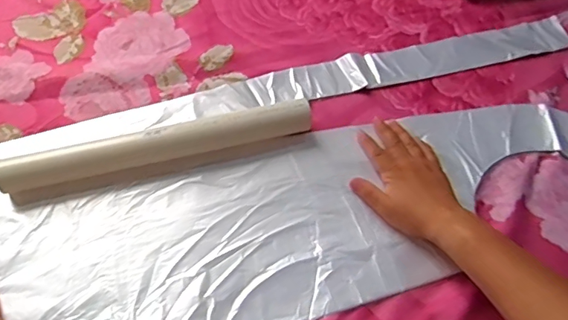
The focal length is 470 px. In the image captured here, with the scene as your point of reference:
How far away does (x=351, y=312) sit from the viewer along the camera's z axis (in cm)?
48.9

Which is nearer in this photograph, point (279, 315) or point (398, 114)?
point (279, 315)

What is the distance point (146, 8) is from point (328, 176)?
0.346m

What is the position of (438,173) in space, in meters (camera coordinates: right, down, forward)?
(0.167, 0.017, 0.551)

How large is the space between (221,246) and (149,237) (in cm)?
8.0

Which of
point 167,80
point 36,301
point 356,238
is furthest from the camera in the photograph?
point 167,80

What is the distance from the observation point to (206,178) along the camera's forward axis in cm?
53.8

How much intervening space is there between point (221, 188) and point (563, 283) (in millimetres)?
336

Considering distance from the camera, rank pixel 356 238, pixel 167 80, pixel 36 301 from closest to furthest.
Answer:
pixel 36 301 → pixel 356 238 → pixel 167 80

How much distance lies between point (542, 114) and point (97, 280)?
1.840ft

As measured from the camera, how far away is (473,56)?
0.669 m

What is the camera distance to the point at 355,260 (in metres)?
0.516

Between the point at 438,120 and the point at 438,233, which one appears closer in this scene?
the point at 438,233

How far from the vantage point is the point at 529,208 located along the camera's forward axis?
22.58 inches

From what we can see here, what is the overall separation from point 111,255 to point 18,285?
101 millimetres

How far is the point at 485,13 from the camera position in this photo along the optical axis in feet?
2.321

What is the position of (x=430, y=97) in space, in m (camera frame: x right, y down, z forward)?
(0.179, -0.076, 0.631)

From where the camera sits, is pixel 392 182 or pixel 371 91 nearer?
pixel 392 182

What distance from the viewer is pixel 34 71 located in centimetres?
57.2

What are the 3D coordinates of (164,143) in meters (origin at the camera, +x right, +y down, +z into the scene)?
(-0.137, -0.018, 0.519)

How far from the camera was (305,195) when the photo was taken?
550mm

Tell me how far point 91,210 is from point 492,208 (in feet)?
1.488

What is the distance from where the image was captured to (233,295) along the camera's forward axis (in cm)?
48.0
